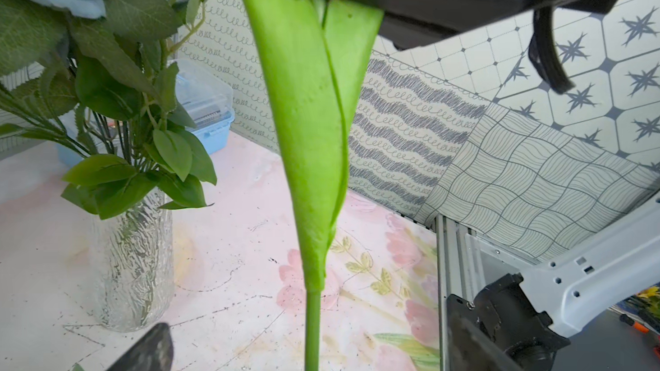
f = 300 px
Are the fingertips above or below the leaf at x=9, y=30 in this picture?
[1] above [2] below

[2]

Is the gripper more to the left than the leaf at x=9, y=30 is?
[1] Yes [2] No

[2]

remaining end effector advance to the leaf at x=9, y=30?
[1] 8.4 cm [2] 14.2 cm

[1]

